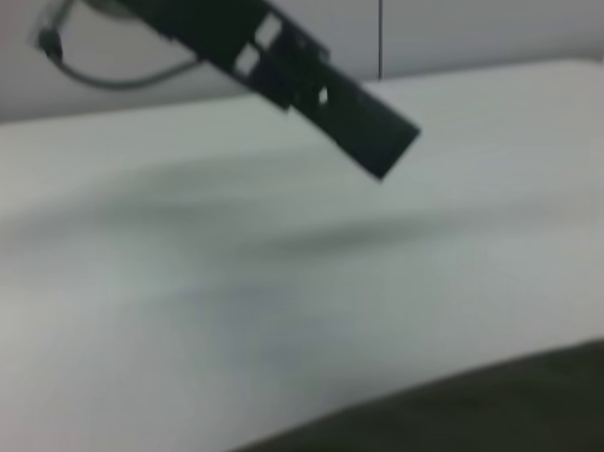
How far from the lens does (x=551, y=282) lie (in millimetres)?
424

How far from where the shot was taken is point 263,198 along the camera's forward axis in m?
0.536

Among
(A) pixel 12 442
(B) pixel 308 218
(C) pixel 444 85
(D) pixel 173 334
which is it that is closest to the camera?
(A) pixel 12 442

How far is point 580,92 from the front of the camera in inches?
27.80

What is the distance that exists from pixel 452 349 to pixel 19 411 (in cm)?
20.2

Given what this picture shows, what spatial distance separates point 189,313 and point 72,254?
10.8cm

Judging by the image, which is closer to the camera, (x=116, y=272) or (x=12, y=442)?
(x=12, y=442)

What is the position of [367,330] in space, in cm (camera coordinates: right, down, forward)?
(3.3, 5.2, 39.2)

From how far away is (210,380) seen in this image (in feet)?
1.186

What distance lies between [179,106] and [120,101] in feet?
0.196

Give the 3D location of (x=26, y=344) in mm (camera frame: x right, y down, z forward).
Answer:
(-141, 61, 394)

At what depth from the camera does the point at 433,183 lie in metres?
0.547

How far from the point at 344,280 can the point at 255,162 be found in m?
0.188

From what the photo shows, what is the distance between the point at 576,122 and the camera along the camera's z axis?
25.07 inches

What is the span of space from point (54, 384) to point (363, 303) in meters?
0.161

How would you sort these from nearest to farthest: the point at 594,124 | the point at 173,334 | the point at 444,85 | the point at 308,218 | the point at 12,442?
the point at 12,442 < the point at 173,334 < the point at 308,218 < the point at 594,124 < the point at 444,85

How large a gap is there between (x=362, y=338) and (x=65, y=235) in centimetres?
22.2

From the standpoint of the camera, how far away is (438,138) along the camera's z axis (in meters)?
0.623

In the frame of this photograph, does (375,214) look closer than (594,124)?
Yes

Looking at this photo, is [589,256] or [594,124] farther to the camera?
[594,124]

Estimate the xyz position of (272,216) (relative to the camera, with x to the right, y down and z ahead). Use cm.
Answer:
(-1.9, -0.6, 51.1)

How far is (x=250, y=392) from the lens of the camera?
13.89 inches

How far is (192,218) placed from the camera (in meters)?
0.515
